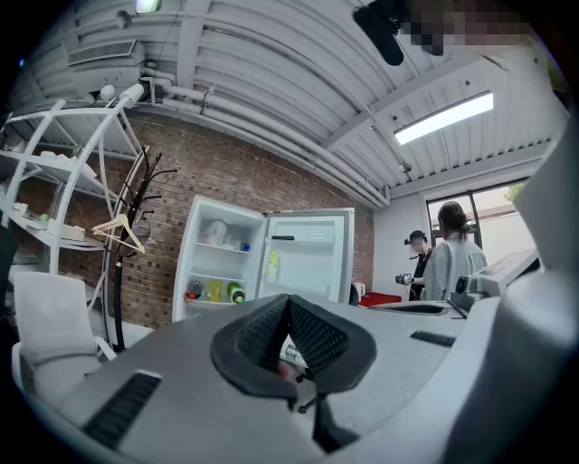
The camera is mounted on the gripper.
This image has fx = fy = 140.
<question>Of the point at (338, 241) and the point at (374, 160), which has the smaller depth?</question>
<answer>The point at (338, 241).</answer>
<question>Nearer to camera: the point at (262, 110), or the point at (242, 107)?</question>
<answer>The point at (242, 107).</answer>
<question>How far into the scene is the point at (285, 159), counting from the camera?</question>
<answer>5.8 ft.</answer>
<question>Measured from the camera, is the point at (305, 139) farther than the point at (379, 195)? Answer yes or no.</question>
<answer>No.</answer>
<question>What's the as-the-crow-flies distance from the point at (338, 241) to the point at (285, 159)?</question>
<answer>5.1 ft.</answer>
